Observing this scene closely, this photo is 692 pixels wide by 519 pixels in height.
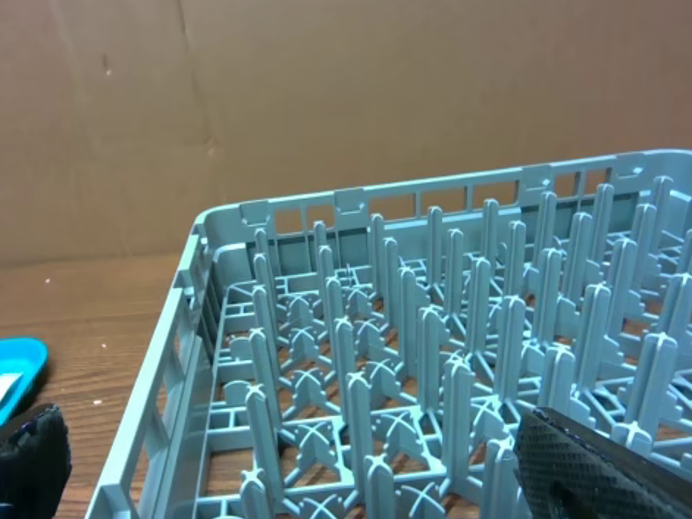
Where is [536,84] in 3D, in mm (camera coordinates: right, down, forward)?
(215, -199, 566)

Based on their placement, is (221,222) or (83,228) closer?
(221,222)

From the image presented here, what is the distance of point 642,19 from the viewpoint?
0.542 metres

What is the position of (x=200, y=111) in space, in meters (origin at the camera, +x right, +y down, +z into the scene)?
(-0.175, -0.179, 0.555)

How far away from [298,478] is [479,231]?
1.038ft

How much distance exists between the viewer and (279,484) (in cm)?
25.4

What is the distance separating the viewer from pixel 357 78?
55.1cm

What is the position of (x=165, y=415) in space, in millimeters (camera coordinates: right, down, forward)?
(-99, 85, 252)

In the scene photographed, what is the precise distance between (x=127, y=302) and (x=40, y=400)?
0.158m

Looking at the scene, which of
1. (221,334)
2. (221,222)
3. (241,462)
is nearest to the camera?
(241,462)

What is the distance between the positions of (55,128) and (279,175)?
0.940 ft

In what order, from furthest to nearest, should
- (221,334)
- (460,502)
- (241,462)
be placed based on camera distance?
1. (221,334)
2. (241,462)
3. (460,502)

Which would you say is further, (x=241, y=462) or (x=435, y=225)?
(x=435, y=225)

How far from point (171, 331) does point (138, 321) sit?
23.2cm

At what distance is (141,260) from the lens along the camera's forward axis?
2.008 ft

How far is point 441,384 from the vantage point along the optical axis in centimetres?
34.9

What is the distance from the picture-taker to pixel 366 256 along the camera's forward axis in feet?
1.648

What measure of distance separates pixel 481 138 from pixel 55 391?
1.729 feet

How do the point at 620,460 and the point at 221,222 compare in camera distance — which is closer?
the point at 620,460

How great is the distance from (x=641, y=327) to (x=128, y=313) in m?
0.479

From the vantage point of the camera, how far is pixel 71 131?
21.89 inches

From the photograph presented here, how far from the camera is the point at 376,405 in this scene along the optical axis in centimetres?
33.4

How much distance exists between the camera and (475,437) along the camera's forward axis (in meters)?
0.298
